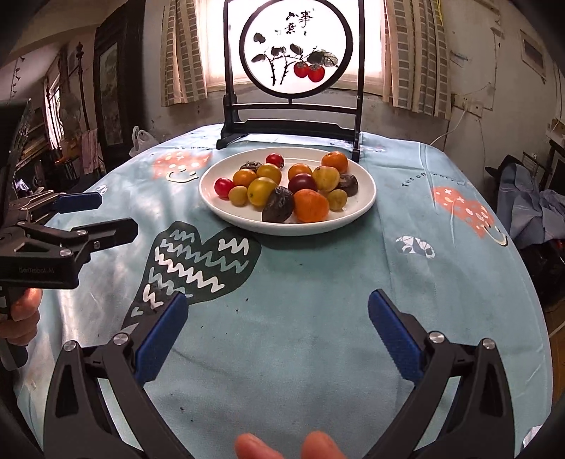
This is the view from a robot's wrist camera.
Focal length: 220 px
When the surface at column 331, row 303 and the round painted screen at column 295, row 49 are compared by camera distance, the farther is the round painted screen at column 295, row 49.
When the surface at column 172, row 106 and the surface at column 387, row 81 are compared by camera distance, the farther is the surface at column 172, row 106.
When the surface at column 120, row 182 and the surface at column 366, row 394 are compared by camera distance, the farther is the surface at column 120, row 182.
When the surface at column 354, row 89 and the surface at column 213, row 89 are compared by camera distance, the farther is the surface at column 213, row 89.
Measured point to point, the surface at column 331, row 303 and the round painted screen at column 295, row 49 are 532 millimeters apart.
